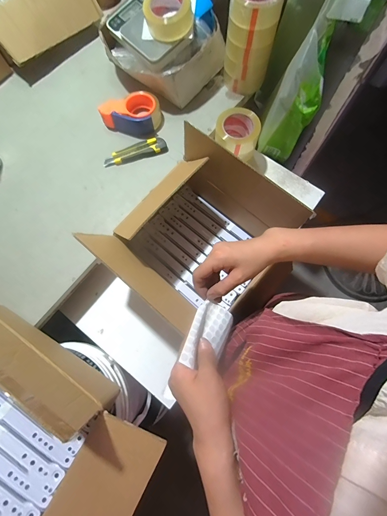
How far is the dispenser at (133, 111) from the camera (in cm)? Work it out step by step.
Edge pixels: (99, 113), (161, 113)
Physical span ≈ 16.5 cm
Apparent span = 161 − 99 = 62 px
Focal length ≈ 250 px
Distance from the camera = focal length × physical span ÷ apparent span = 250 × 16.5 ÷ 62 = 66.5 cm
